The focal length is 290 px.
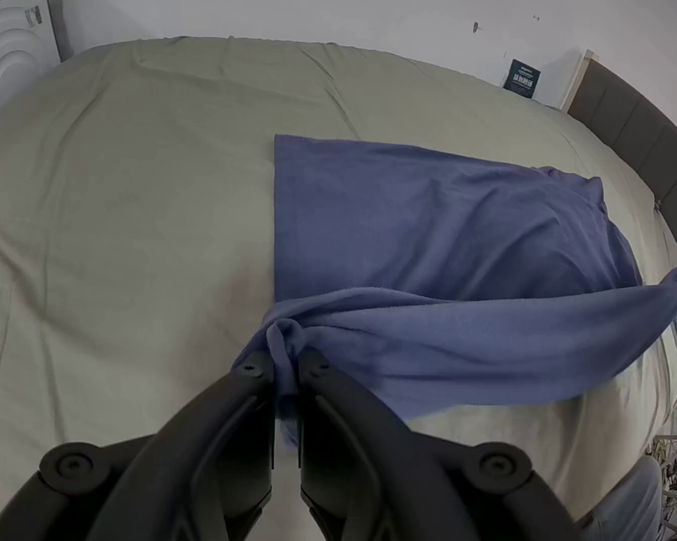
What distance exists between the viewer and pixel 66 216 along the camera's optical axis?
20.1cm

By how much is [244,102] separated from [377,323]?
1.270 feet

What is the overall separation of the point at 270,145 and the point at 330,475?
0.332 m

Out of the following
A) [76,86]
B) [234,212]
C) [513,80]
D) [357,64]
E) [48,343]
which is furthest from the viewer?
[513,80]

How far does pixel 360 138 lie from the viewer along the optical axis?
36.3cm

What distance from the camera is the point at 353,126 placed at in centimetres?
37.9

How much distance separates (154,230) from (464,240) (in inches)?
12.00

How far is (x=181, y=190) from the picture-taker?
25.2 cm

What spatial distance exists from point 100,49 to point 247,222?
0.930m

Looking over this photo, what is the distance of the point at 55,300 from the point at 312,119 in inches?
15.01

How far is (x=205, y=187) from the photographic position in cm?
26.1

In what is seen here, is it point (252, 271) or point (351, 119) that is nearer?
point (252, 271)

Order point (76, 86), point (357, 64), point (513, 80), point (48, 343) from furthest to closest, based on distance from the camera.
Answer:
point (513, 80) → point (357, 64) → point (76, 86) → point (48, 343)

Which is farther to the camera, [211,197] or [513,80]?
[513,80]

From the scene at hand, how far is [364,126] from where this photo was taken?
1.268 feet

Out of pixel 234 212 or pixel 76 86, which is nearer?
pixel 234 212

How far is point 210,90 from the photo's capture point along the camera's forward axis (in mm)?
378

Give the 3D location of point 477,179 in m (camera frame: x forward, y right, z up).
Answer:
(0.360, 0.197, 0.117)

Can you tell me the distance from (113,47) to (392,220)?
38.69 inches

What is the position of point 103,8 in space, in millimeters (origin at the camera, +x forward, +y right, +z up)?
(468, -802, 926)

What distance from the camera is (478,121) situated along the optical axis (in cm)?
51.2

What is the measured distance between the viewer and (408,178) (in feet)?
1.077

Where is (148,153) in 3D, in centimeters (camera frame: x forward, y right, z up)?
(27.0, -22.4, 13.6)
